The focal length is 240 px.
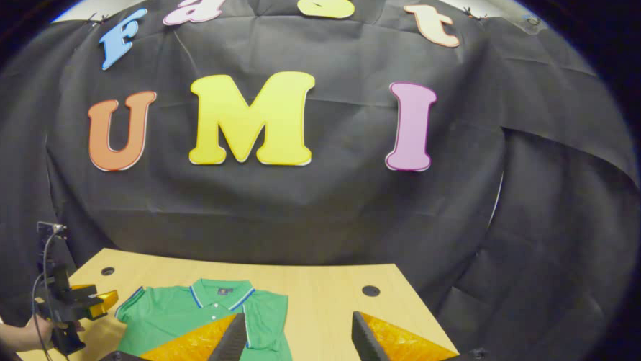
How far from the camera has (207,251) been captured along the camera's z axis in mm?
648

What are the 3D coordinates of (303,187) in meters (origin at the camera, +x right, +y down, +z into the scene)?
(-0.048, 0.022, 0.642)

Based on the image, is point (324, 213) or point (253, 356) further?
point (324, 213)

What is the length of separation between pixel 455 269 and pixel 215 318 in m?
0.872

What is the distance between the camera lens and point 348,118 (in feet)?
2.052

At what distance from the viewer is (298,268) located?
2.208ft

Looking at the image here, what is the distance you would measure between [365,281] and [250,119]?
2.041 feet

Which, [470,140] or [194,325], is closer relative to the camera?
[194,325]

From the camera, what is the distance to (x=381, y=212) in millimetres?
682

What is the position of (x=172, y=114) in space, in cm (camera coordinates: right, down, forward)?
(-42.8, -24.5, 56.4)

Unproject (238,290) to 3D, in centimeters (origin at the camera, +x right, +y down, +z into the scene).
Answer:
(-21.5, 32.6, 51.7)

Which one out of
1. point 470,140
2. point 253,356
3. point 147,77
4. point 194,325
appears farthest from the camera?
point 470,140

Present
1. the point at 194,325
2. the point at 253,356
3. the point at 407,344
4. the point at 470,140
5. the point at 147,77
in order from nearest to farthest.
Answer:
the point at 407,344
the point at 253,356
the point at 194,325
the point at 147,77
the point at 470,140

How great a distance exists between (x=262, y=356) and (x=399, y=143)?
0.693 m

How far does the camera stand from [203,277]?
556 millimetres

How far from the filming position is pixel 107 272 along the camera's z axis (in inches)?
18.08

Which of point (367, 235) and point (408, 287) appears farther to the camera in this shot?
point (367, 235)

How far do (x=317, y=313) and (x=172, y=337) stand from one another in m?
0.354

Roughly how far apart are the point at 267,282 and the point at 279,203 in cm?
26.1

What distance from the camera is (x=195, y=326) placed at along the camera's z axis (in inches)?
14.12

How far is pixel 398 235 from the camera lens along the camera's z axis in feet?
2.317

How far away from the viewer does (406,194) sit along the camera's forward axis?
676 mm

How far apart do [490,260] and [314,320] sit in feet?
2.302
